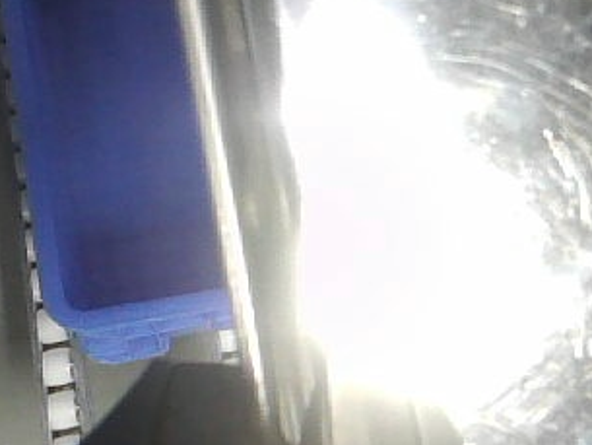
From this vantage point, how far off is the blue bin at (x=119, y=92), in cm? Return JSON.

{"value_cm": 71.5}

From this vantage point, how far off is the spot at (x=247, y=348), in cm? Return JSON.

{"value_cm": 11.4}

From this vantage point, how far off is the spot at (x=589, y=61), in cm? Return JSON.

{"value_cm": 15.0}

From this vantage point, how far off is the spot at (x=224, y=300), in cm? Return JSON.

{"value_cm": 41.4}

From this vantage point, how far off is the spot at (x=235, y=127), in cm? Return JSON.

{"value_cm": 12.2}

